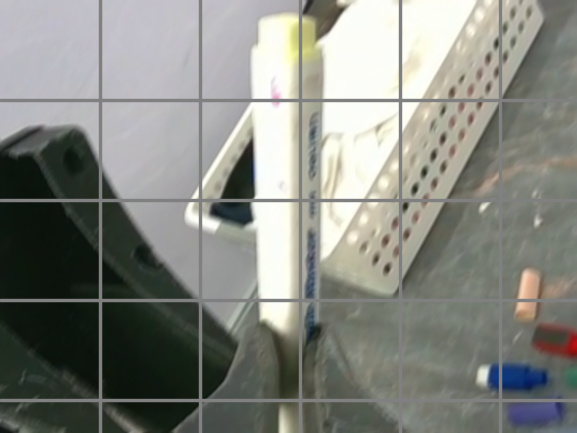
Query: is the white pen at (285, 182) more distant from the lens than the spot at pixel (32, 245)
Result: No
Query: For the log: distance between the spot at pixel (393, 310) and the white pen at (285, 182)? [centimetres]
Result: 39.7
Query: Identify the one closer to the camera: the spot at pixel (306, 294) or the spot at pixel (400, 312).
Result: spot at pixel (306, 294)
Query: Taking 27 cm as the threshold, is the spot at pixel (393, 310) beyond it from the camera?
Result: Yes
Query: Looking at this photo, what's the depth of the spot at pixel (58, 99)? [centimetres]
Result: 57.9
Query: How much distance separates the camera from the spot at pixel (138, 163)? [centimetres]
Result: 62.9
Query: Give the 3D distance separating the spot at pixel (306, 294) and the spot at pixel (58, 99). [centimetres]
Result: 50.4
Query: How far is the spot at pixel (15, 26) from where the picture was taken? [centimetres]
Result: 55.1
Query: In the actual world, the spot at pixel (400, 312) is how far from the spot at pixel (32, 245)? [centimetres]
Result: 35.6
